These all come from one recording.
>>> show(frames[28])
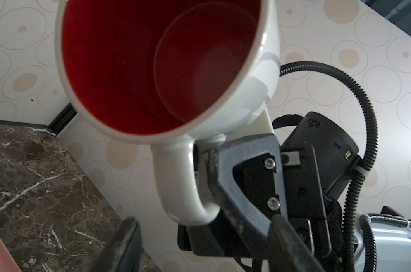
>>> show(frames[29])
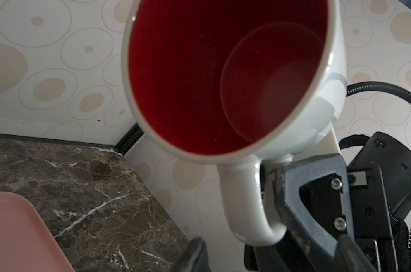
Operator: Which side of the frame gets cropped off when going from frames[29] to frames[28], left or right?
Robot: left
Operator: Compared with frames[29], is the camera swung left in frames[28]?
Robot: no
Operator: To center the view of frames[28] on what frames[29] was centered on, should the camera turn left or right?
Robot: left
